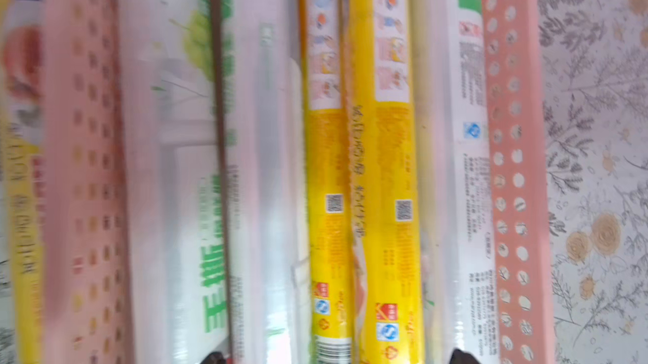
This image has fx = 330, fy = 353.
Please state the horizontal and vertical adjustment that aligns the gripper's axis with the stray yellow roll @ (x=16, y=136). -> left: 6.2in, up: 1.3in
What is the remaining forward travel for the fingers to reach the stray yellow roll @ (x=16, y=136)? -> 3.5in
